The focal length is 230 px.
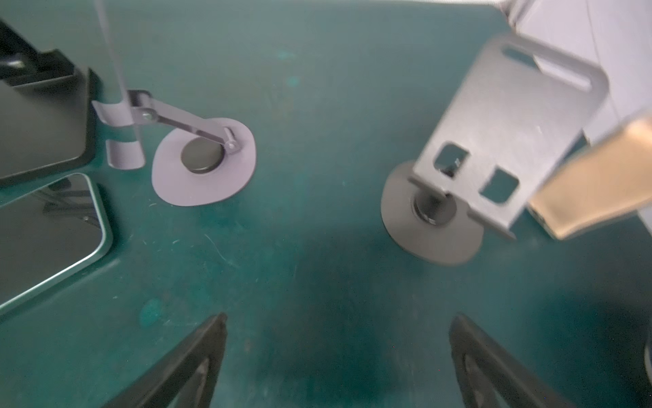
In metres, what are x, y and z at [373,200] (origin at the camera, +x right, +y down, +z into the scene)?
(0.029, 0.003, 0.186)

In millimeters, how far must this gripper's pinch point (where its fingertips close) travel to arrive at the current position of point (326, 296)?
60

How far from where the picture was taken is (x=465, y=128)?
12.2 centimetres

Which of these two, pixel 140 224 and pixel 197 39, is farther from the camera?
pixel 197 39

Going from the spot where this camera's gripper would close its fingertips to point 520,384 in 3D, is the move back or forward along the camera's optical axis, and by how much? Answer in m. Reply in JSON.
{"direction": "back", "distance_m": 0.039}

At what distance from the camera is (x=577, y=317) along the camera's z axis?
0.156m

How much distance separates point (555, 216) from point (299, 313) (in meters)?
0.199

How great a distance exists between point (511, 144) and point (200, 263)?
19.8cm

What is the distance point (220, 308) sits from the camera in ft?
0.478

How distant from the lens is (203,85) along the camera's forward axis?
0.230 metres

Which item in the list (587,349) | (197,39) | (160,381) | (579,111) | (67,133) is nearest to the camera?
(160,381)

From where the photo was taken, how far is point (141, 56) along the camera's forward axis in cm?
24.3

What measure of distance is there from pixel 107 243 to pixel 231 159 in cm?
9.8

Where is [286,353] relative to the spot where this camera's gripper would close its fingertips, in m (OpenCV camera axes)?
(-0.030, 0.038, 0.043)

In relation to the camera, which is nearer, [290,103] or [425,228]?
[425,228]

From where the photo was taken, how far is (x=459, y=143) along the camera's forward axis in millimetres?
124

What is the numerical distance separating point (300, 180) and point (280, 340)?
0.354 feet

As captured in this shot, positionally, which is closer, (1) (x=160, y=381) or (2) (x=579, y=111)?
(1) (x=160, y=381)

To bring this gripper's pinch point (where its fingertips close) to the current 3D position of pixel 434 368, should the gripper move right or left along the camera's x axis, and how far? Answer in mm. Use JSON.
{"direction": "right", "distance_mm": 60}

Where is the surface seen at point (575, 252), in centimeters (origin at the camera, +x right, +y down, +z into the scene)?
(18.4, 4.1, 17.7)

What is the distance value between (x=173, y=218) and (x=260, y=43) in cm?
21.0

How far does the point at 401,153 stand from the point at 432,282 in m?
0.105

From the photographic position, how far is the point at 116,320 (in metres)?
0.140

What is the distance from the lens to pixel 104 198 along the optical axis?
0.569ft

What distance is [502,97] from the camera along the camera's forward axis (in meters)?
0.114

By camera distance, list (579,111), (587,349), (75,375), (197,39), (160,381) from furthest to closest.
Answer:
1. (197,39)
2. (587,349)
3. (75,375)
4. (579,111)
5. (160,381)

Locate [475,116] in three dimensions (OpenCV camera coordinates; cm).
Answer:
(7.2, -3.9, 12.0)
